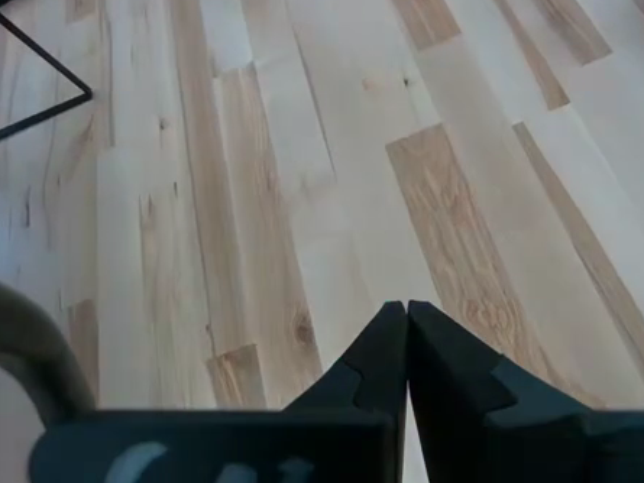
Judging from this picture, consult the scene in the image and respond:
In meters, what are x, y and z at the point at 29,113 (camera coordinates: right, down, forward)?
(-0.317, -0.140, 0.538)

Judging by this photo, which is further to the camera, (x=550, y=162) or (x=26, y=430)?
(x=26, y=430)

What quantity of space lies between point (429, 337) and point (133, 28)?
563 mm

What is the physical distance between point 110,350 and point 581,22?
0.440 m

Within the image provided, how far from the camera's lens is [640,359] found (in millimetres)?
244

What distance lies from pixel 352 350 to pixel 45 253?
0.447m

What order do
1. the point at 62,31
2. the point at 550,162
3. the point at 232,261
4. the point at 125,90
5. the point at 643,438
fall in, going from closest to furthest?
1. the point at 643,438
2. the point at 550,162
3. the point at 232,261
4. the point at 125,90
5. the point at 62,31

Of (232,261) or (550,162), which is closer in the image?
(550,162)

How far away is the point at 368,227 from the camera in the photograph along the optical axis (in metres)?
0.337

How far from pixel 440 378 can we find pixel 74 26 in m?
0.650

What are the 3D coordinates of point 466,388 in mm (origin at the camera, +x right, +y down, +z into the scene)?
(20, 20, 62)

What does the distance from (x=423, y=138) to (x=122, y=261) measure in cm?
26.8

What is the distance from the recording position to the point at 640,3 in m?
0.323

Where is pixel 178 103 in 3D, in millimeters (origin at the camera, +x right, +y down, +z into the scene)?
(-135, -132, 459)

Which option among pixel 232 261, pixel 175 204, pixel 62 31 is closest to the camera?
pixel 232 261

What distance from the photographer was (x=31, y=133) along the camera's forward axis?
20.58 inches

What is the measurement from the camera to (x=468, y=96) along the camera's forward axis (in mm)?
347

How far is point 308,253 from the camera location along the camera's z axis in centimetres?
34.7

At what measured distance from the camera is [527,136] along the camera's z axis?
0.318 metres

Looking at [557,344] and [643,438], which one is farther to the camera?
[557,344]

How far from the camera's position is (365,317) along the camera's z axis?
0.313m

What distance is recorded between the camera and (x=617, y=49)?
31.6cm

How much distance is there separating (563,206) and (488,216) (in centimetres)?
4.8
